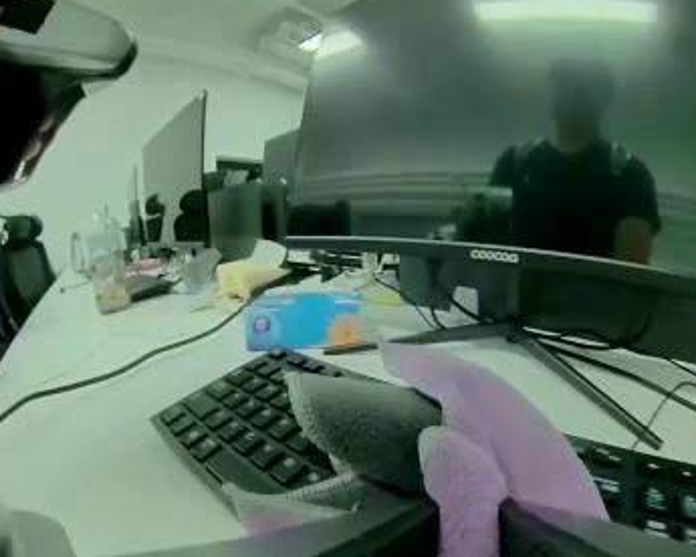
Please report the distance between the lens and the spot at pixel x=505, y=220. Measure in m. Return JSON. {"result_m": 0.25}
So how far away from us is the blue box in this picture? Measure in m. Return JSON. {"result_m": 0.38}
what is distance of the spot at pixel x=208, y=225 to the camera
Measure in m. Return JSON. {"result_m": 0.82}
